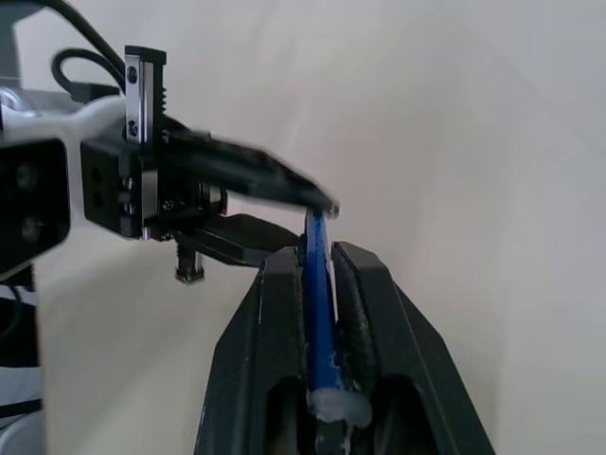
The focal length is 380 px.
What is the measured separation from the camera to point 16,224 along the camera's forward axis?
0.407 ft

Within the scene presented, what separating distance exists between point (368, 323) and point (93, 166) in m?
0.128

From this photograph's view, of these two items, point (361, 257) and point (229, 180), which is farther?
point (229, 180)

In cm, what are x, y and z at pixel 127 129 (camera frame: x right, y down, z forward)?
(-6.7, -3.8, 14.6)

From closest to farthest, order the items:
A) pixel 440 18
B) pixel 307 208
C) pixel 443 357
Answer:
pixel 443 357 < pixel 307 208 < pixel 440 18

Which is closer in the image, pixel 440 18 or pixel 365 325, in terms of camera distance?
pixel 365 325

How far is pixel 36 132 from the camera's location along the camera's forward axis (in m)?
0.128

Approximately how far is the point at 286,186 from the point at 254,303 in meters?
0.074

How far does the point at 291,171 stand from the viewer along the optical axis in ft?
0.471

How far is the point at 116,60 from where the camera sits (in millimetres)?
183

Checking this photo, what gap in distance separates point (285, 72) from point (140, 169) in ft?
0.642

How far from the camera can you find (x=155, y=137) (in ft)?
0.484

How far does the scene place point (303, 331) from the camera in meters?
0.065

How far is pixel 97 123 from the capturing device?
0.499 feet

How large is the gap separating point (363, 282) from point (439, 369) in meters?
0.020

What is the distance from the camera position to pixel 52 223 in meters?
0.139

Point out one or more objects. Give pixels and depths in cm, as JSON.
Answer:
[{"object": "cutter", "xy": [319, 314], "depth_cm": 7.2}]

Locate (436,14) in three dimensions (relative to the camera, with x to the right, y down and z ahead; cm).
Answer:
(10.5, -16.0, 28.0)
